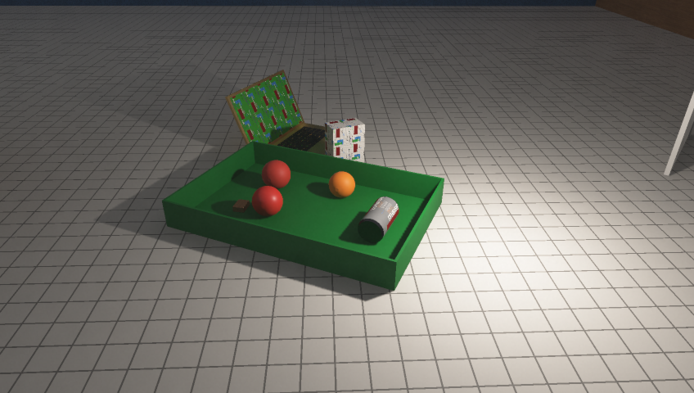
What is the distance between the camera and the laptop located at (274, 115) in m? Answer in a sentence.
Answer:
Measured from the camera, the laptop located at (274, 115) is 1.69 m away.
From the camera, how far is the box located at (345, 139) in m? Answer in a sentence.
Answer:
Along the camera's viewing axis, the box located at (345, 139) is 1.43 m out.
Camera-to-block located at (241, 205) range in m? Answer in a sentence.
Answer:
Relative to the camera, the block located at (241, 205) sits at a depth of 1.30 m.
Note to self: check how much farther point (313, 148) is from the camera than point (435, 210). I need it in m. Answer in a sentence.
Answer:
Seen from the camera, point (313, 148) lies further off than point (435, 210) by about 0.33 m.
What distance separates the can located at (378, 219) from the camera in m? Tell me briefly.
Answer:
The can located at (378, 219) sits 1.15 m from the camera.
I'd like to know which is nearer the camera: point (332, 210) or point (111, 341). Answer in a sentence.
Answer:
Of point (332, 210) and point (111, 341), the lower depth value goes to point (111, 341).
